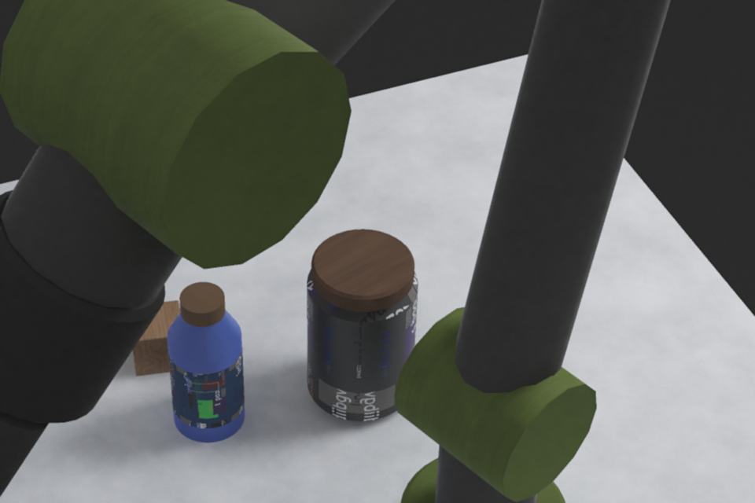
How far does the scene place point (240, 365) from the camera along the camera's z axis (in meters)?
1.202

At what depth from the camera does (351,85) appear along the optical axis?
296.8 centimetres

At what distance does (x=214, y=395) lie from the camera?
119.8 cm

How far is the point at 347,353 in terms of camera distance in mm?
1195

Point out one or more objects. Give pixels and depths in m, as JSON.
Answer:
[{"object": "jar", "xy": [359, 322], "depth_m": 1.173}]

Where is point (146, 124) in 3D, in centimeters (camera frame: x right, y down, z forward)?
(-7.4, -4.1, 57.0)

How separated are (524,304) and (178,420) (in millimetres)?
332

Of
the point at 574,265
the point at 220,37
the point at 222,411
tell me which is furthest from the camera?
the point at 222,411

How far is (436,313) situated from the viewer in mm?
1329

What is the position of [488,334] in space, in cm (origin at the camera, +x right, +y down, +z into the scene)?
(6.4, 4.8, 101.8)

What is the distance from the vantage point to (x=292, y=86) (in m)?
0.586

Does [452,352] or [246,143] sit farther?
[452,352]

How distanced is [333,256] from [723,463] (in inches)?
12.11

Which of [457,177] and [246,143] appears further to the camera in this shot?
[457,177]

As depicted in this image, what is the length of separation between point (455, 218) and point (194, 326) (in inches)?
12.25

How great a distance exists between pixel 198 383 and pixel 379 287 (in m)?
0.139

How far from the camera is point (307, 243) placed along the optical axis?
54.46 inches

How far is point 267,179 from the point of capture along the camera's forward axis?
0.603 meters
